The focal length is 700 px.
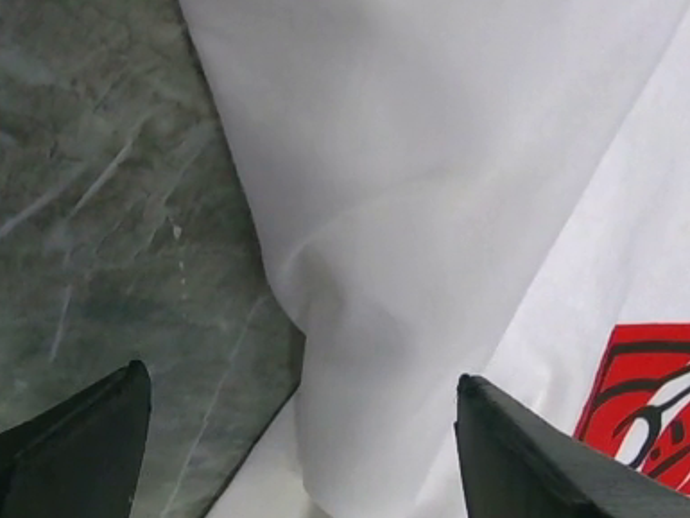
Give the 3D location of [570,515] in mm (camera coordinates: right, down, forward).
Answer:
(26, 29, 79)

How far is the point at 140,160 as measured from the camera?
15.6cm

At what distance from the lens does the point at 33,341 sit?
0.530ft

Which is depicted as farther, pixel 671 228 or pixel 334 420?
pixel 671 228

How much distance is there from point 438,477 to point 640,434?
0.468 feet

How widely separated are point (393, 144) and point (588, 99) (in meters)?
0.065

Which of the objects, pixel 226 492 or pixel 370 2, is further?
pixel 226 492

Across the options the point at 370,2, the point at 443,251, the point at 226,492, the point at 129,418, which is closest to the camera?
the point at 129,418

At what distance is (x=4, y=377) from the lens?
16.2 centimetres

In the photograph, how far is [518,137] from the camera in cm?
18.3

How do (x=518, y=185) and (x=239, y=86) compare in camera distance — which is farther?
(x=518, y=185)

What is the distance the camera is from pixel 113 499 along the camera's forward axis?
0.124 meters

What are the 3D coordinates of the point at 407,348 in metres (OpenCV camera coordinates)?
(0.016, 0.023, 0.181)

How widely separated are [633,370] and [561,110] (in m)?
0.134

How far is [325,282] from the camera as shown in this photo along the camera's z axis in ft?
0.548

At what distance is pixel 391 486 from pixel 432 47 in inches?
4.77

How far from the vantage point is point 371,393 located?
18.4cm

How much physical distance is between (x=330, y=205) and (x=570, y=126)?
0.076m

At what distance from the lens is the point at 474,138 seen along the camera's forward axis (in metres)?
0.175

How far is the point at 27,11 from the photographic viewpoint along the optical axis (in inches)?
5.28

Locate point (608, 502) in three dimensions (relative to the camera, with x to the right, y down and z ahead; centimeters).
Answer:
(3.0, 2.8, 7.9)

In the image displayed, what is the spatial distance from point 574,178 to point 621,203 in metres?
0.044

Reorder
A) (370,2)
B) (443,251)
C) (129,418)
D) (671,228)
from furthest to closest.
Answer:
1. (671,228)
2. (443,251)
3. (370,2)
4. (129,418)
